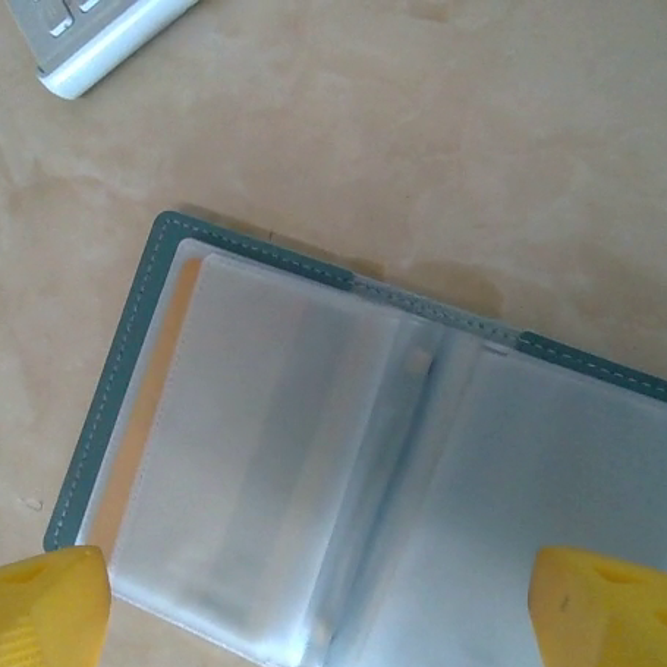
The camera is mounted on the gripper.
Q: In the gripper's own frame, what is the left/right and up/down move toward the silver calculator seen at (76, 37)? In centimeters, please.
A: In the gripper's frame, pointing the fingers straight at the silver calculator seen at (76, 37) calls for a shift of 6.6 cm to the left and 8.3 cm up.
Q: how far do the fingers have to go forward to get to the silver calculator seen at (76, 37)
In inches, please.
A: The remaining forward travel before the fingers are even with the silver calculator seen at (76, 37) is 4.3 in.
